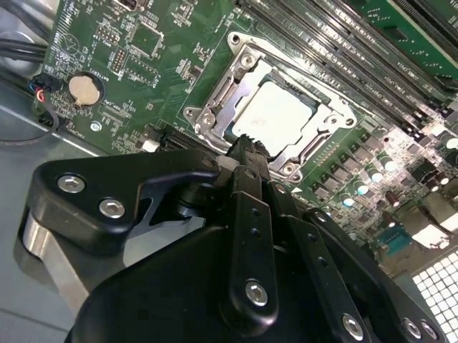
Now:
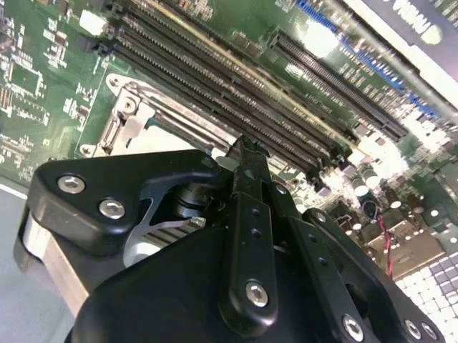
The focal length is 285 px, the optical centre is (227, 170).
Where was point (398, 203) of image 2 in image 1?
out of view
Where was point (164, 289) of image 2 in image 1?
on the gripper
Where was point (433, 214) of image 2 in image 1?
out of view
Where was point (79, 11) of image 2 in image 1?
out of view
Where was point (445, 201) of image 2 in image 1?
out of view
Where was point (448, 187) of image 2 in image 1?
out of view
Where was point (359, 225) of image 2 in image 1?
[447, 179]
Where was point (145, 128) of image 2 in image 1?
[259, 85]
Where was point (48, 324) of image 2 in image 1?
hidden
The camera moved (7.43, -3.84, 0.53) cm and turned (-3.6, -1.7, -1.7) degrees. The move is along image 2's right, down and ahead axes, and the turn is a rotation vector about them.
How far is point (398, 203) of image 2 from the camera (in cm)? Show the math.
Same point in image 1: out of view, so can't triangulate
Depth ≈ 17.8 cm
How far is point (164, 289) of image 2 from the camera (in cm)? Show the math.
Same point in image 1: it moves with the camera, so can't triangulate
Depth ≈ 6.1 cm
